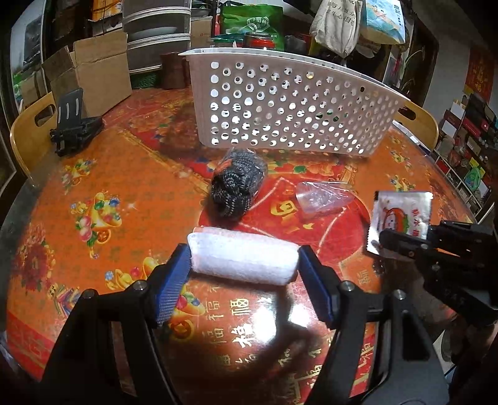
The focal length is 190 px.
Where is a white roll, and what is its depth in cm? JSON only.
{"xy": [251, 258], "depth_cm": 10.5}
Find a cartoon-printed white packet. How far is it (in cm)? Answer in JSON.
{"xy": [403, 211], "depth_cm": 12.8}
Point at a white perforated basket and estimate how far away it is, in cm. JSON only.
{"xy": [255, 97], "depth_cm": 16.9}
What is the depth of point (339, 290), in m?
0.07
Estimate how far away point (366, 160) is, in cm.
25.5
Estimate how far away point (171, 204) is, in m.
0.17
